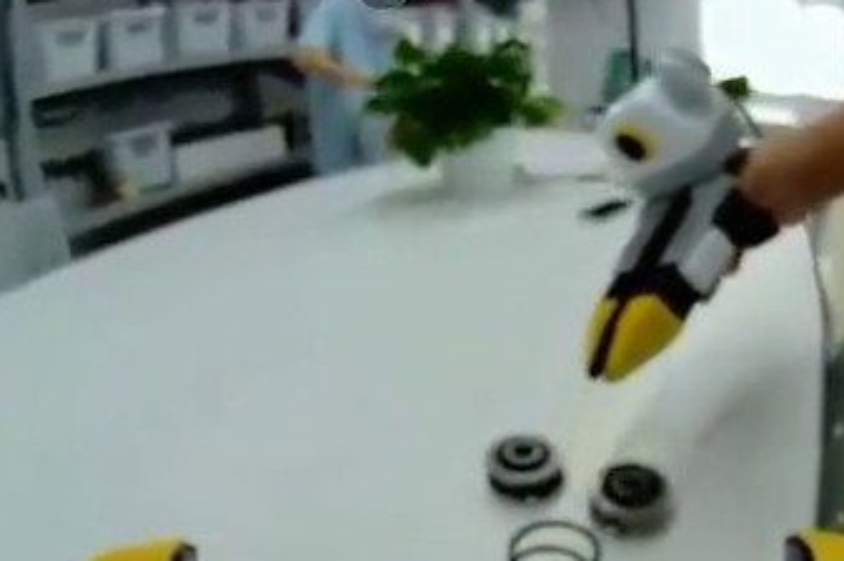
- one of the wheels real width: 40 millimetres
